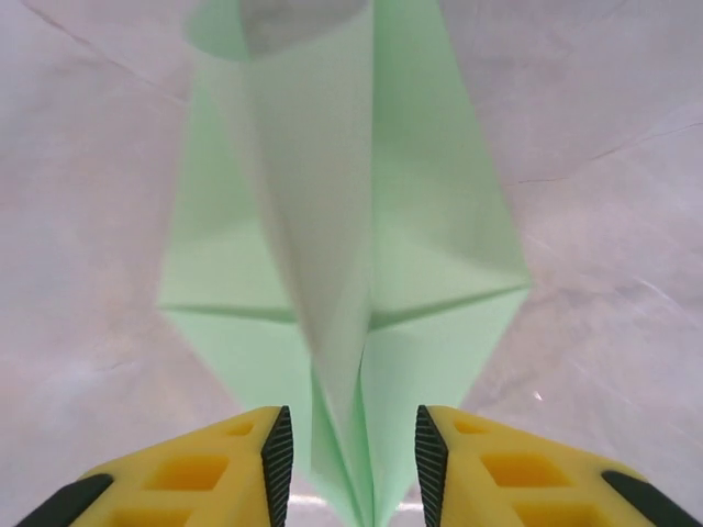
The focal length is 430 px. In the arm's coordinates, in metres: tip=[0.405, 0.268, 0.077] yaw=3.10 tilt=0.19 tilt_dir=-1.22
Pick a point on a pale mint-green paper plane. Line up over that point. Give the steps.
Pale mint-green paper plane: pixel (347, 280)
Going straight down, the gripper lands at: (364, 324)
Gap right in the picture ≈ -0.006 m
Gap up in the picture ≈ 0.016 m
Picture right, in the arm's axes = (cos(yaw), sin(yaw)) = (cos(3.10), sin(3.10)) = (-0.999, 0.042)
Picture up, in the arm's axes = (-sin(yaw), cos(yaw)) = (-0.042, -0.999)
Move = gap right * picture right + gap up * picture up = -0.006 * (-0.999, 0.042) + 0.016 * (-0.042, -0.999) = (0.005, -0.016) m
Target = tip + move = (0.405, 0.268) + (0.005, -0.016) = (0.410, 0.252) m
Distance to move = sqrt(0.005^2 + (-0.016)^2) = 0.017 m
Lined up before the move (within 0.02 m)? 0.017 < 0.02, so yes
